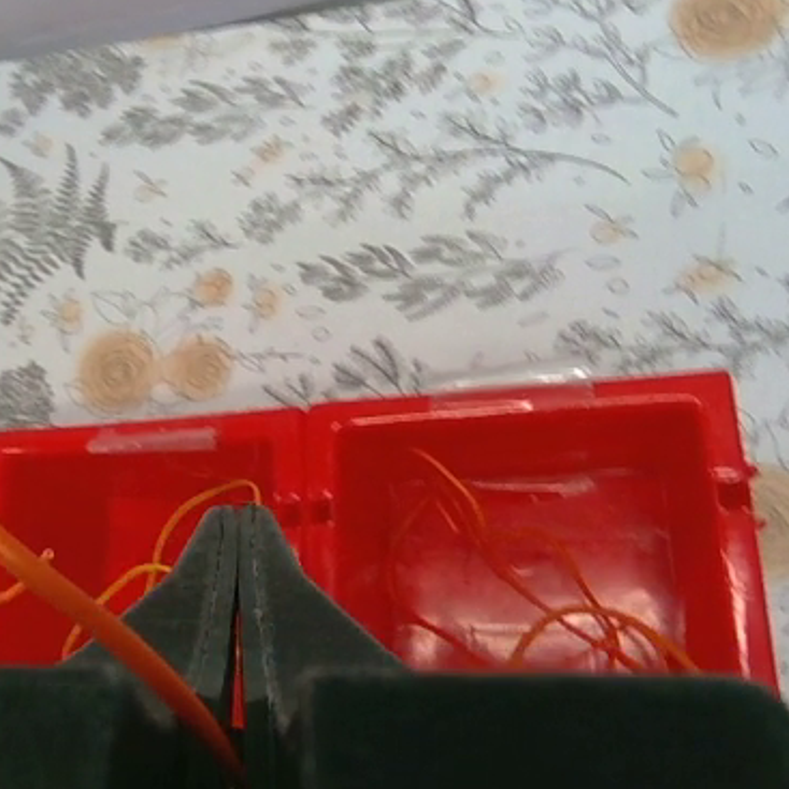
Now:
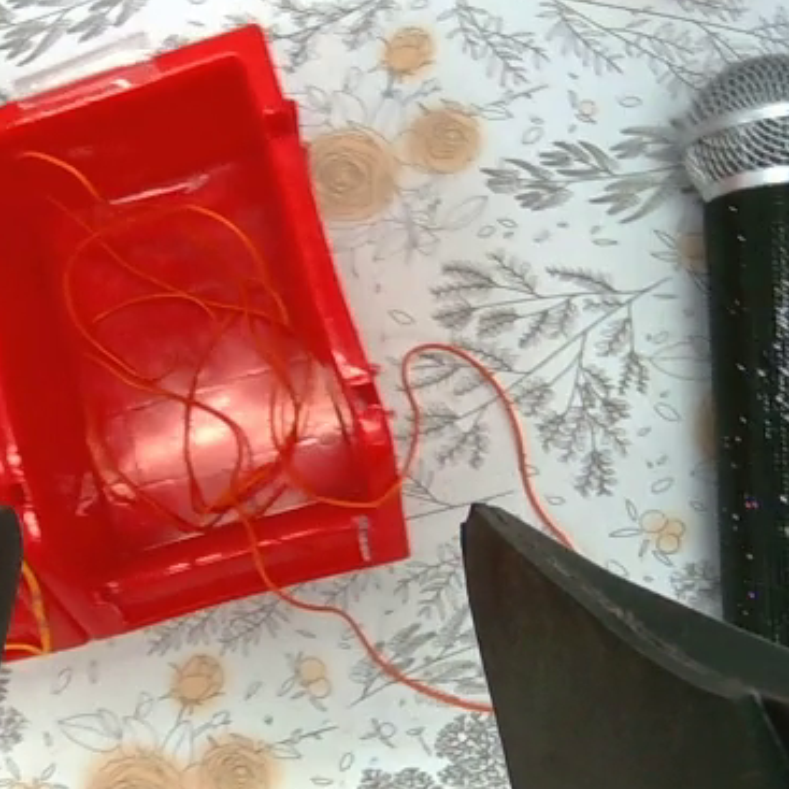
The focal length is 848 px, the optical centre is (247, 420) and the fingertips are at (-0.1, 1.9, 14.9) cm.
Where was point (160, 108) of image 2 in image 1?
[581, 428]
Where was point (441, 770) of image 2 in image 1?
out of view
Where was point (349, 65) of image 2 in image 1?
out of view
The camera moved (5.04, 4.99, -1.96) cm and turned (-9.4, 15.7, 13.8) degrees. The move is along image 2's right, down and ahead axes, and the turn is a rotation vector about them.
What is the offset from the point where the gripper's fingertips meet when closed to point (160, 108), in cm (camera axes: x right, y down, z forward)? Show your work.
Same point in image 1: (581, 428)
Lens distortion: small
With the camera's turn undone = (581, 428) rotated by (9.4, -15.7, -13.8) degrees = (315, 243)
Shift in x = 315 - 160 = 155 px
Pixels from centre = 315 - 247 = 68 px
Depth = (focal length * move right - pixels from centre * move ahead) / shift = (848 * 5.04 - 68 * (-1.96)) / 155 = (4273.92 - (-133.28)) / 155 = 4407.2 / 155 = 28.4 cm
Right of the camera = (x - centre x) * depth / focal length = (160 - 247) * 28.4 / 848 = -2.9 cm
Down from the camera = (y - centre y) * depth / focal length = (108 - 420) * 28.4 / 848 = -10.4 cm
Offset = (right, down, depth) - fingertips = (-2.9, -10.4, 28.4) - (-0.1, 1.9, 14.9) = (-2.8, -12.3, 13.5) cm
If I closed now, would that point be between the fingertips? no
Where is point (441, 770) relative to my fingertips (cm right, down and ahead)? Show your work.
Same point in image 1: out of view, so can't triangulate
Estimated depth: about 32.2 cm
Right of the camera = (x - centre x) * depth / focal length = (441 - 247) * 32.2 / 848 = 7.4 cm
Down from the camera = (y - centre y) * depth / focal length = (770 - 420) * 32.2 / 848 = 13.3 cm
Offset = (right, down, depth) - fingertips = (7.4, 13.3, 32.2) - (-0.1, 1.9, 14.9) = (7.5, 11.4, 17.3) cm
If I closed now, would that point be between the fingertips? no
